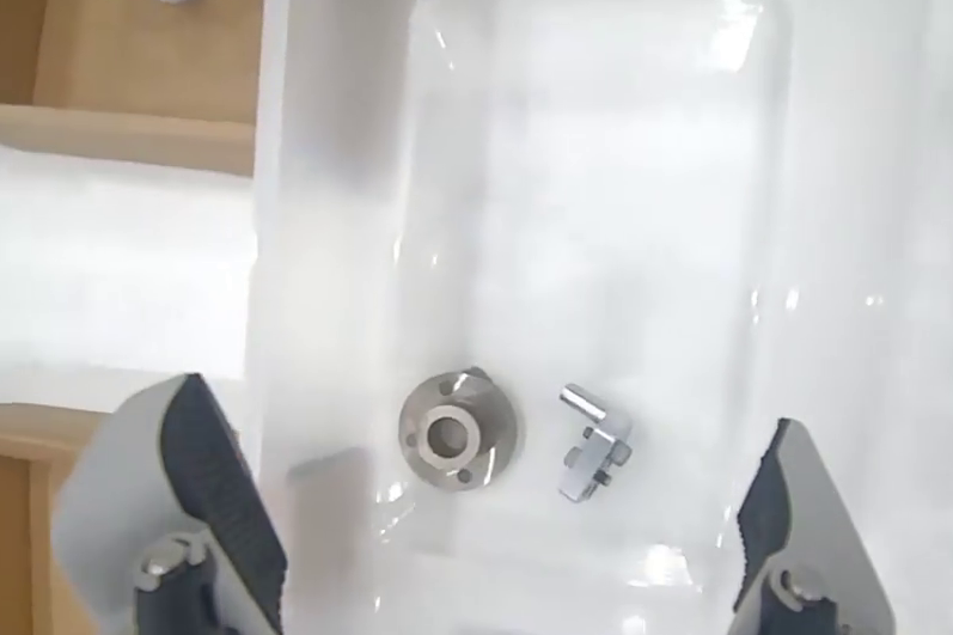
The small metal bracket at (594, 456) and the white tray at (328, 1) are 20.5 cm apart.
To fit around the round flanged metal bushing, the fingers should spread 5.5 cm.
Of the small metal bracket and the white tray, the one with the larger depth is the small metal bracket.
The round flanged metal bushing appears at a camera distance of 25.6 cm.
